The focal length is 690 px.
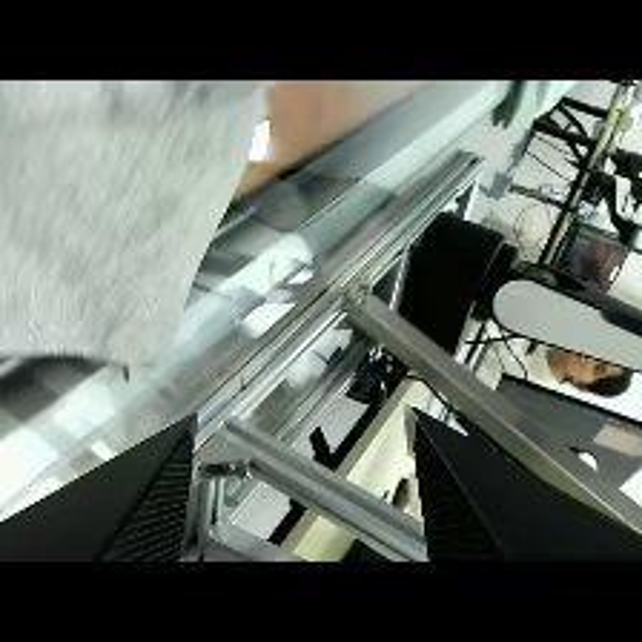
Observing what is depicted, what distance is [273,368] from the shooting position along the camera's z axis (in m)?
0.48

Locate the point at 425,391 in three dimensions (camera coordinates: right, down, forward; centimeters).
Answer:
(18.5, 8.8, 100.8)

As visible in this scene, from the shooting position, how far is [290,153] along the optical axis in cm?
43.3

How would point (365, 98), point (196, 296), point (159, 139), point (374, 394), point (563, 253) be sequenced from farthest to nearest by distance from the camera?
point (563, 253) → point (374, 394) → point (365, 98) → point (196, 296) → point (159, 139)

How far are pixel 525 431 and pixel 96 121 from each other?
0.35m

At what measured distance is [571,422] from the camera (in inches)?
57.93

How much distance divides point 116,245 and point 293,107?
0.18 metres

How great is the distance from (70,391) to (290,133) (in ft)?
0.70

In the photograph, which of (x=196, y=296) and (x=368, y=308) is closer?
(x=196, y=296)

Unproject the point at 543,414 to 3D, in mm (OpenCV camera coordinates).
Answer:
(529, 180, 1491)

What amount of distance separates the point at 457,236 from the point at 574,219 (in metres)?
2.38

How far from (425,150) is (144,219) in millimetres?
425

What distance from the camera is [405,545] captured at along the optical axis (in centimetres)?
38.5

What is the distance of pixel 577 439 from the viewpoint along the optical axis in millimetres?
1469

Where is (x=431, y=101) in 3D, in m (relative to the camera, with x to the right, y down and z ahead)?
(0.118, -0.205, 0.614)

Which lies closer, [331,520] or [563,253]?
[331,520]

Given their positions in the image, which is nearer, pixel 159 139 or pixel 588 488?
pixel 159 139

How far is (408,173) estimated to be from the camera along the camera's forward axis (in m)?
0.62

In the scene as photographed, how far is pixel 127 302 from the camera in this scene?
29.1cm

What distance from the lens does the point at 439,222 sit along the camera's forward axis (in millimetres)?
679

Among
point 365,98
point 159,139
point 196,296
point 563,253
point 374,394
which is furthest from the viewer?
point 563,253

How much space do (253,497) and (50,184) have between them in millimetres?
371

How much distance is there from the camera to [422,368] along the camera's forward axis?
0.50 meters
